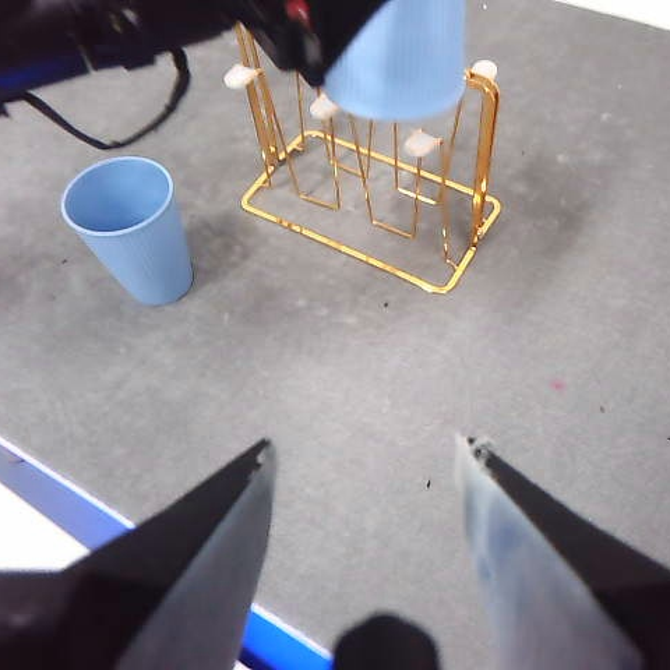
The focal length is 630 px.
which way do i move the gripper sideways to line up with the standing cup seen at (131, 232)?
Left
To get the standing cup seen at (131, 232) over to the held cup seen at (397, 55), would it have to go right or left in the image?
Right
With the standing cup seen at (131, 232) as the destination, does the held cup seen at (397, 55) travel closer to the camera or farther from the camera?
Farther
